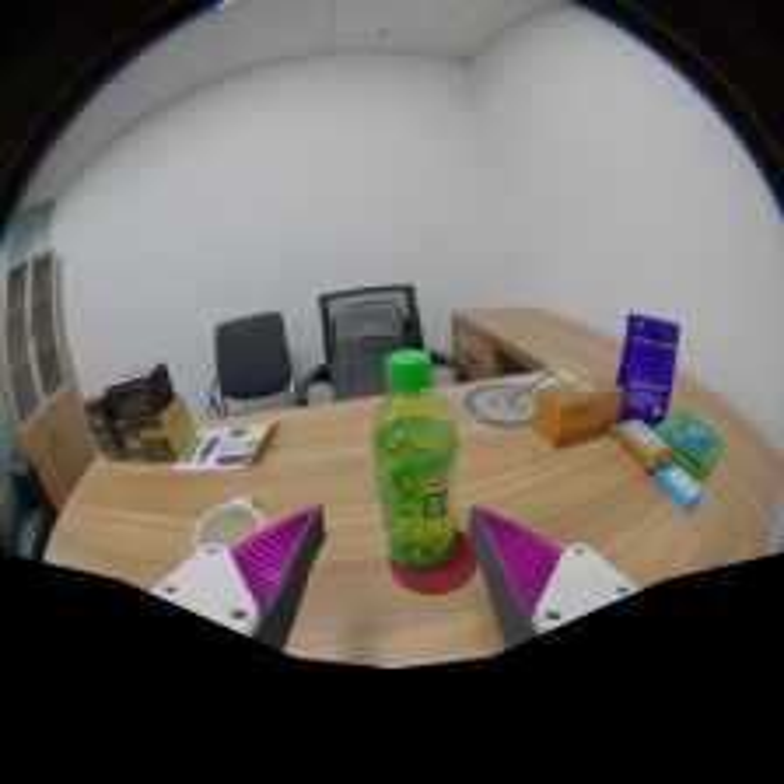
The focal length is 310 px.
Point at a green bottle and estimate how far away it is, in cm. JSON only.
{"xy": [418, 463], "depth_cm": 19.3}
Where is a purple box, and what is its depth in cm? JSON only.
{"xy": [649, 362], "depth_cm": 38.3}
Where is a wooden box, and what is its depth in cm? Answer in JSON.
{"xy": [572, 411], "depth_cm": 37.5}
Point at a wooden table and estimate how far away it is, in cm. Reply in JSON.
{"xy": [369, 603], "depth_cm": 22.5}
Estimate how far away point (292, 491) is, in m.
0.38
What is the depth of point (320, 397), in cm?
174.5
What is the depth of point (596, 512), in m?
0.28
